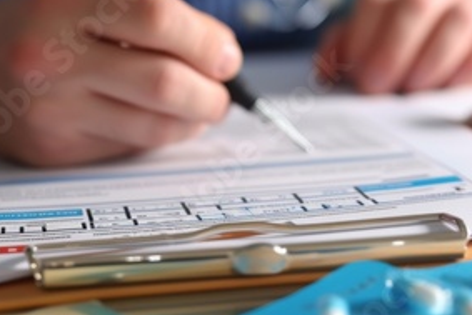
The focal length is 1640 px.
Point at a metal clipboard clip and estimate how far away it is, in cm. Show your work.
Position in the image: (247, 250)
Opposite edges: (30, 267), (467, 234)
Span in pixels = sqrt((467 - 30)^2 + (267 - 234)^2) = 438 px
Physical span: about 11.8 cm
Distance from the camera = focal length * physical span / span in pixels = 1640 * 11.8 / 438 = 44.2 cm
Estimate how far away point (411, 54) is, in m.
0.662
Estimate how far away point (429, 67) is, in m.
0.662
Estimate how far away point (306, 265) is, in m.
0.440
